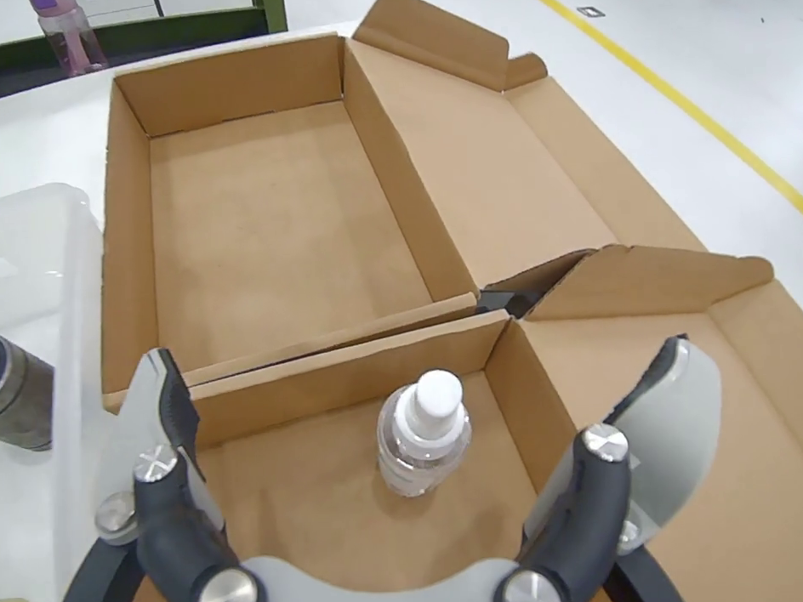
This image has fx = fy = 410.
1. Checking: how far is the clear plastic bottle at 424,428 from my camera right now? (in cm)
14.0 centimeters.
